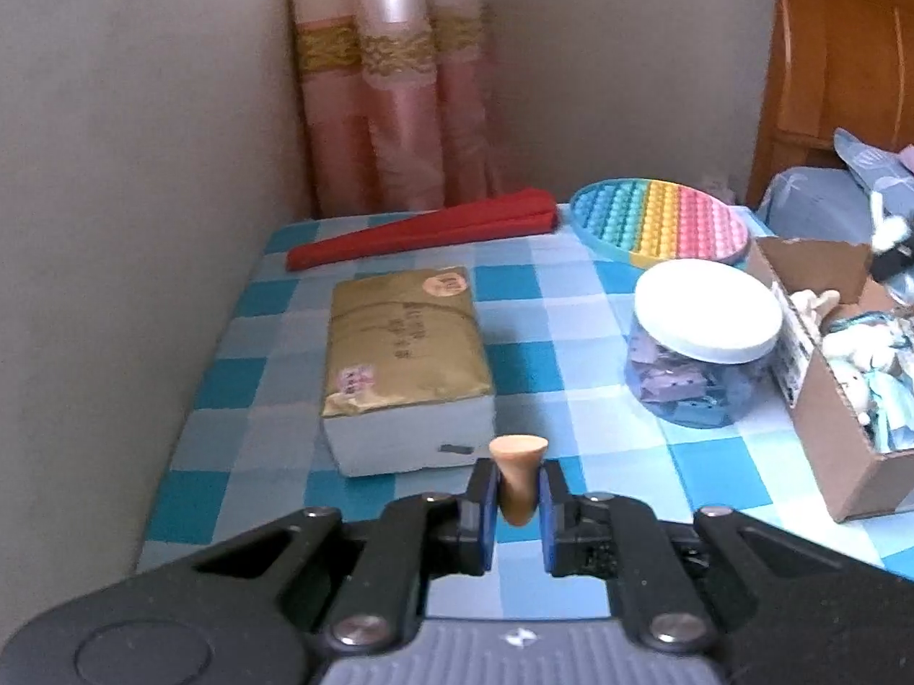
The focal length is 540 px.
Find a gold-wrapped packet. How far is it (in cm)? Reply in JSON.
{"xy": [407, 365], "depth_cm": 29.5}
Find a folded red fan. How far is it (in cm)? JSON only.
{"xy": [425, 224], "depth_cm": 52.7}
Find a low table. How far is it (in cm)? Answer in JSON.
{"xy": [252, 379], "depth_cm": 37.2}
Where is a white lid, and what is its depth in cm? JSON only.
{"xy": [706, 321], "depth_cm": 31.5}
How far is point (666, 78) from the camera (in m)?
1.130
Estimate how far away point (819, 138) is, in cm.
104.3
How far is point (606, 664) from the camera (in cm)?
5.3
